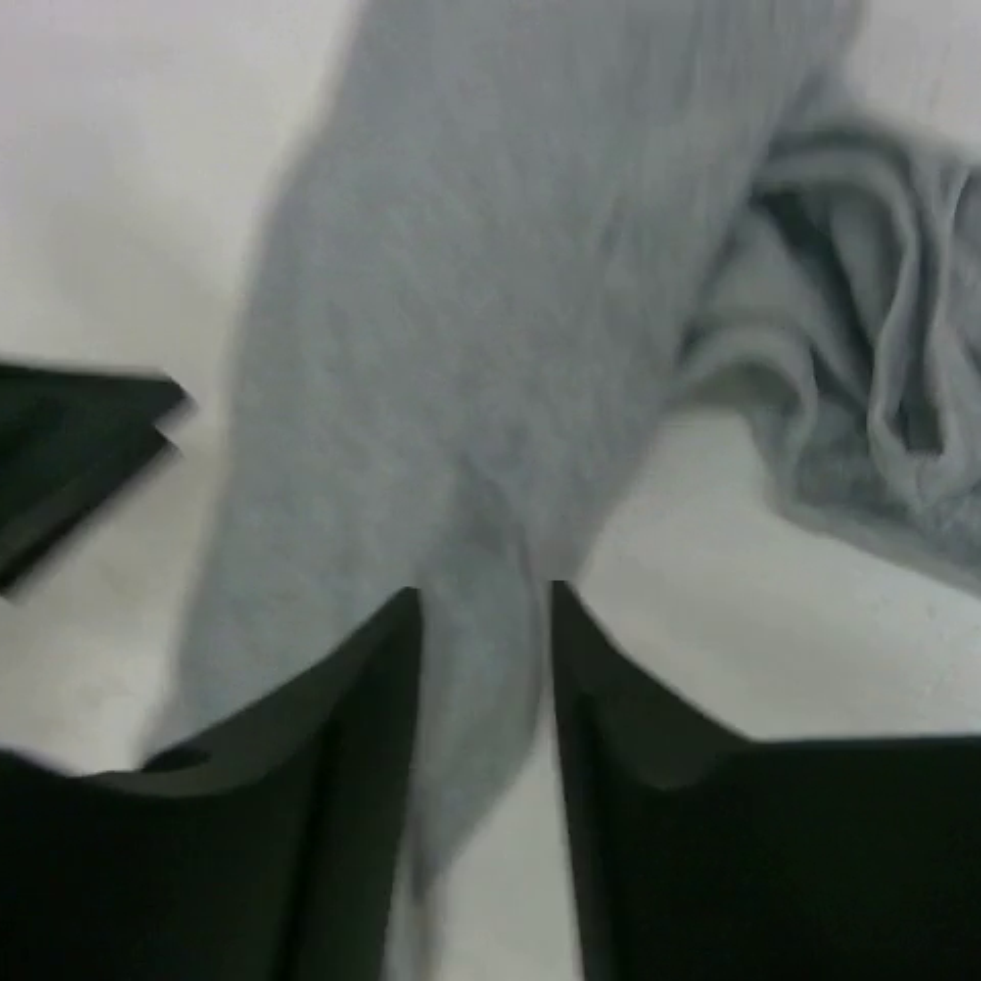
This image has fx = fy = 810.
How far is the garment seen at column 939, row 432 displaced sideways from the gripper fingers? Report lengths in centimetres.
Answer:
right by 10 centimetres
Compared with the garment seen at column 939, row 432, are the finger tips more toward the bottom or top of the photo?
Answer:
bottom
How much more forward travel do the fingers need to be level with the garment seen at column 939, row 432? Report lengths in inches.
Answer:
2 inches
